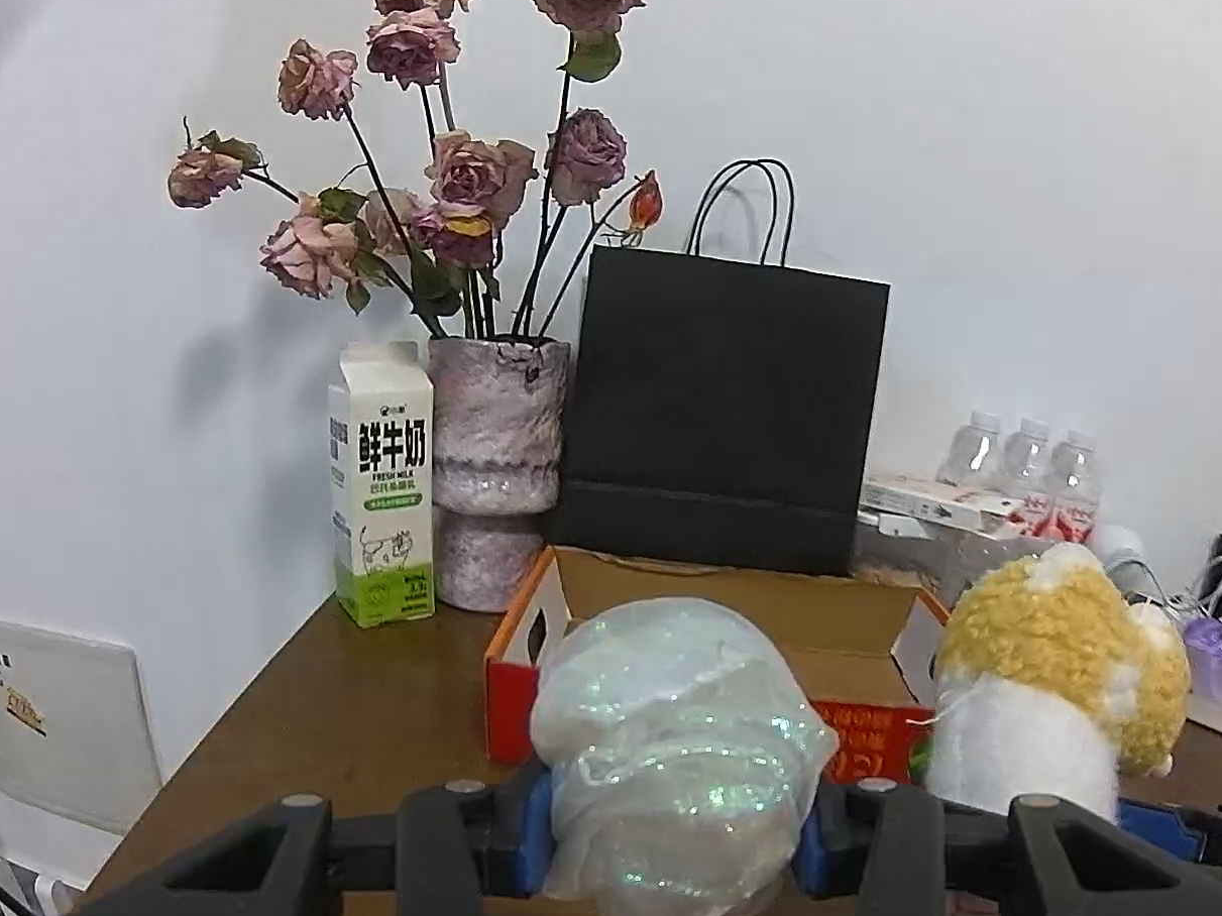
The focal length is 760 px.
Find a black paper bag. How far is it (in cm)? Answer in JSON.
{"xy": [717, 411], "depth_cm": 61.8}
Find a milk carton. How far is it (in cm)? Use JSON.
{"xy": [378, 492], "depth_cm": 57.4}
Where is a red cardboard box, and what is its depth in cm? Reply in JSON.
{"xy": [516, 673], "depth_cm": 42.0}
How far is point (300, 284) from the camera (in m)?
0.456
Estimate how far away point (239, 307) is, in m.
0.667
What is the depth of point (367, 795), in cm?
39.5
